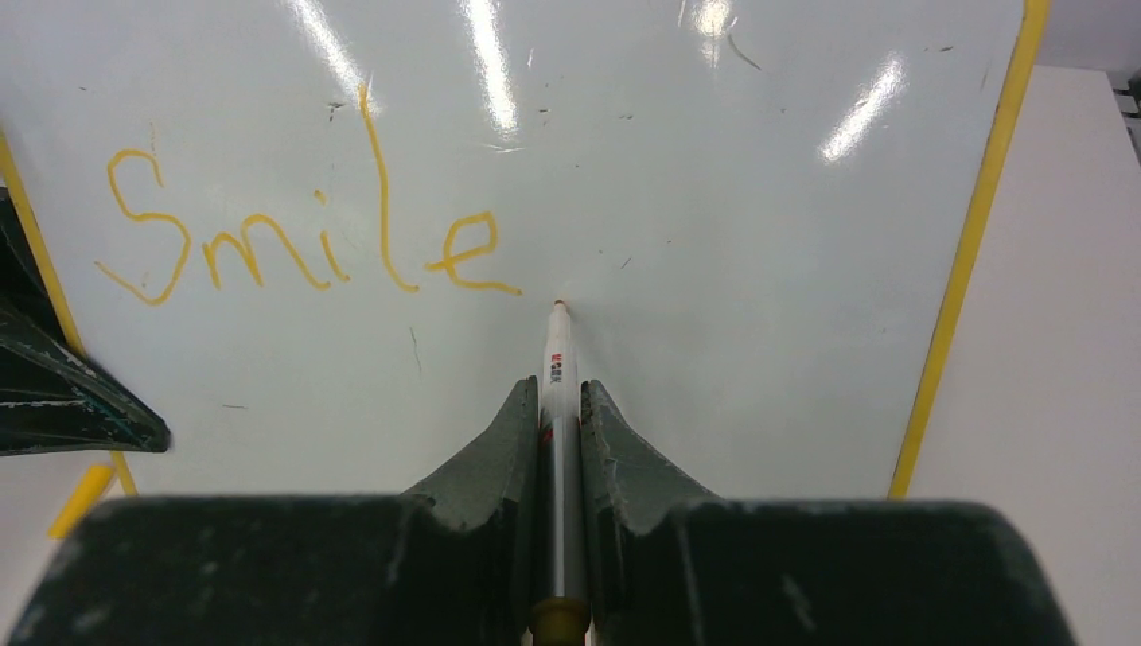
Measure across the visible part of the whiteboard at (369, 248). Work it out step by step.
True span ~ 34.5 cm
Opposite edges: (46, 248), (955, 248)
Span in pixels = 955 - 46 = 909 px
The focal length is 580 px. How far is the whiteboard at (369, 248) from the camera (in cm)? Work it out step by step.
Depth = focal length * true span / span in pixels = 580 * 34.5 / 909 = 22.0 cm
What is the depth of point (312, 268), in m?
0.223
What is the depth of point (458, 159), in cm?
20.1
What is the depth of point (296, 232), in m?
0.219
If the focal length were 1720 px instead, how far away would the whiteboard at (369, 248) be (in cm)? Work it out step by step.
Depth = focal length * true span / span in pixels = 1720 * 34.5 / 909 = 65.3 cm
